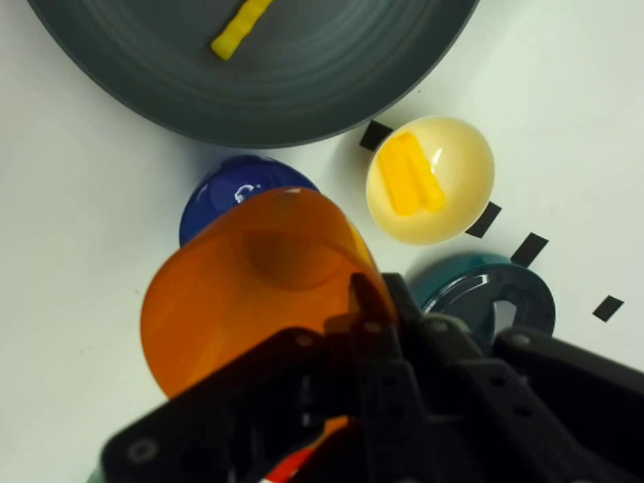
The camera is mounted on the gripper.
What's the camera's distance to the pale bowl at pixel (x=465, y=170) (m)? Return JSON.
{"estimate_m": 0.318}
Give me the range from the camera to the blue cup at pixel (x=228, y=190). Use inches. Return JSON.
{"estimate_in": 9.5}
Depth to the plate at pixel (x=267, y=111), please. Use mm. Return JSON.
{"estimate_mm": 289}
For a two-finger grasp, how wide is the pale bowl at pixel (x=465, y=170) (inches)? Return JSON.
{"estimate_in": 3.1}
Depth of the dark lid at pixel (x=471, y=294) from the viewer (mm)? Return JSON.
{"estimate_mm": 348}
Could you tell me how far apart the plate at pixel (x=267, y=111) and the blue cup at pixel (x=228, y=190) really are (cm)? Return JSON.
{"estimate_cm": 7.3}
